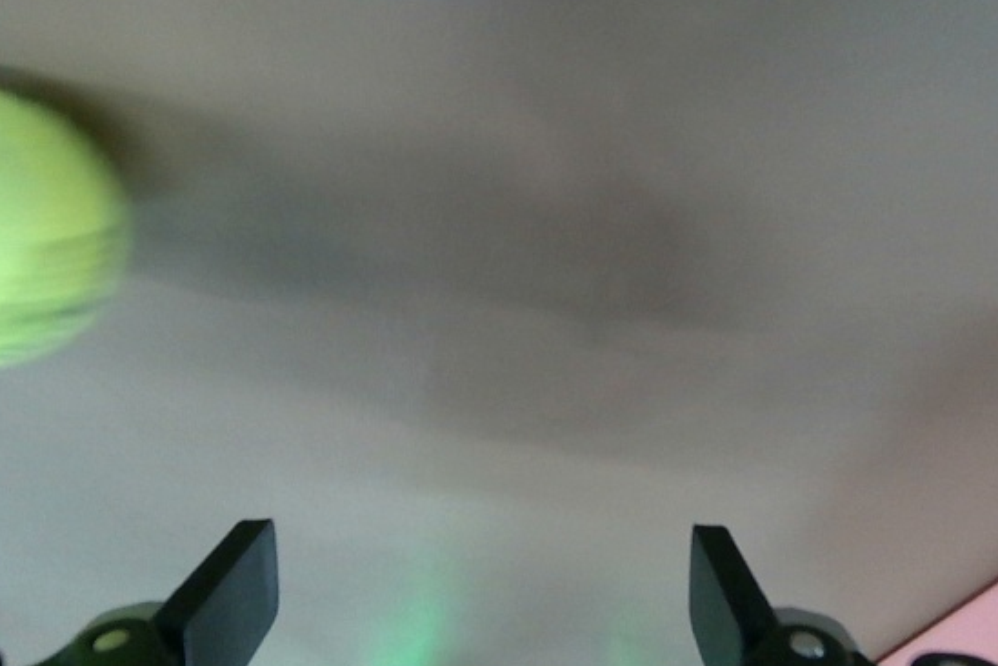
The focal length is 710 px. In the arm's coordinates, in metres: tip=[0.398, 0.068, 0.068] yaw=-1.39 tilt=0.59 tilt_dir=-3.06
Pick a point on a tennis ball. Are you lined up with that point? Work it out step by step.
Tennis ball: at (37, 199)
Going straight down, the gripper lands at: (515, 330)
Gap right in the image ~ -0.112 m
Gap up in the image ~ 0.060 m
Image right, in the arm's axes = (cos(yaw), sin(yaw)) = (cos(-1.39), sin(-1.39)) = (0.180, -0.984)
Image up, in the arm's axes = (-sin(yaw), cos(yaw)) = (0.984, 0.180)
Move = gap right * image right + gap up * image up = -0.112 * (0.180, -0.984) + 0.060 * (0.984, 0.180) = (0.039, 0.121) m
Goal = tip + move = (0.398, 0.068) + (0.039, 0.121) = (0.437, 0.189) m
Length of the move = sqrt(0.039**2 + 0.121**2) = 0.127 m
Lined up (within 0.02 m)? 0.127 >= 0.02, so no
